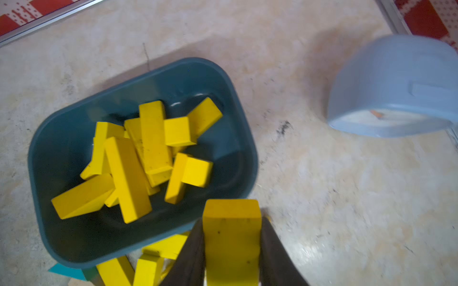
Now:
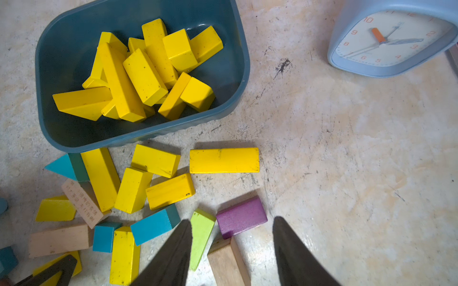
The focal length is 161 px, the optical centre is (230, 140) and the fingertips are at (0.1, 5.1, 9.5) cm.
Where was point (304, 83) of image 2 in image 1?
[305, 144]
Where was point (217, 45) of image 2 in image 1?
[217, 117]
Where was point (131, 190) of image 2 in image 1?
[146, 283]
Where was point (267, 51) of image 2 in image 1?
[265, 114]
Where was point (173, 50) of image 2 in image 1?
[173, 136]
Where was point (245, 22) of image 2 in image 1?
[241, 86]
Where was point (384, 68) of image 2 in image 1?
[381, 129]
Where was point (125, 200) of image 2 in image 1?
out of view
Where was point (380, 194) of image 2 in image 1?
[390, 248]
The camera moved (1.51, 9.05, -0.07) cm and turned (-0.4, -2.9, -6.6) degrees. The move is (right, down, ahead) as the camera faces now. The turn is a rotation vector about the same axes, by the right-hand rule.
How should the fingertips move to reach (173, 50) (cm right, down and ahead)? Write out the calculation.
Same point in image 1: (173, 136)
Lens distortion: small
With the camera's turn undone = (173, 136) rotated by (0.4, 2.9, 6.6) degrees = (183, 129)
Disparity in y = 129 - 50 = 79 px
Pixels from centre = 129 - 140 = -11 px
Depth = (focal length * move down - pixels from centre * move ahead) / disparity = (161 * 9.05 - (-11) * (-0.07)) / 79 = (1457.05 - 0.77) / 79 = 1456.28 / 79 = 18.4 cm
Right of the camera ~ -6.6 cm
Down from the camera ~ -9.7 cm
From the fingertips = (right, down, depth) - fingertips = (-6.6, -9.7, 18.4) - (0.1, 5.1, 9.5) = (-6.7, -14.8, 8.9) cm
Between the fingers? no
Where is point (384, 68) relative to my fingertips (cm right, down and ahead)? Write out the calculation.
Same point in image 1: (381, 129)
Lens distortion: small
With the camera's turn undone = (381, 129) rotated by (0.4, 2.9, 6.6) degrees = (397, 146)
Disparity in y = 146 - 68 = 78 px
Pixels from centre = 146 - 140 = 6 px
Depth = (focal length * move down - pixels from centre * move ahead) / disparity = (161 * 9.05 - 6 * (-0.07)) / 78 = (1457.05 - (-0.42)) / 78 = 1457.47 / 78 = 18.7 cm
Right of the camera ~ 18.1 cm
Down from the camera ~ -7.9 cm
From the fingertips = (right, down, depth) - fingertips = (18.1, -7.9, 18.7) - (0.1, 5.1, 9.5) = (18.0, -13.0, 9.2) cm
Between the fingers? no
